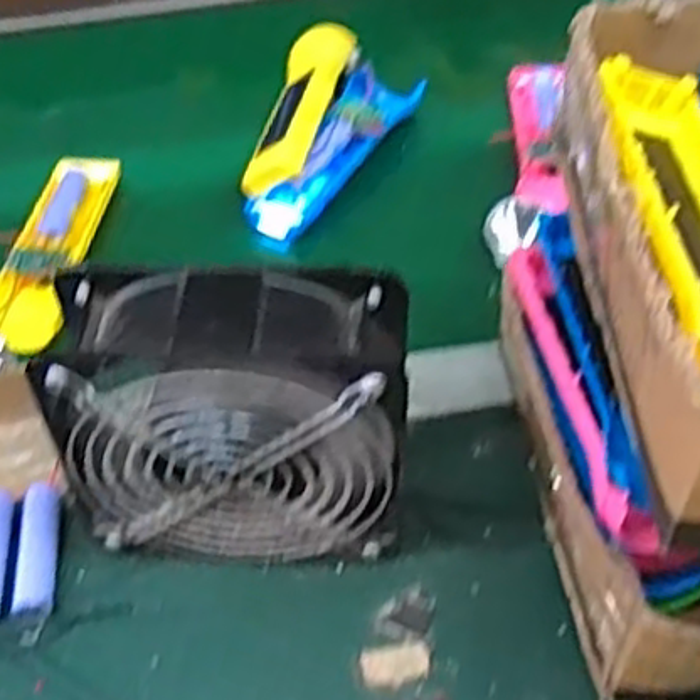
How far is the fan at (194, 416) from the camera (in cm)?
46.1
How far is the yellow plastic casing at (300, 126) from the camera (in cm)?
69.4
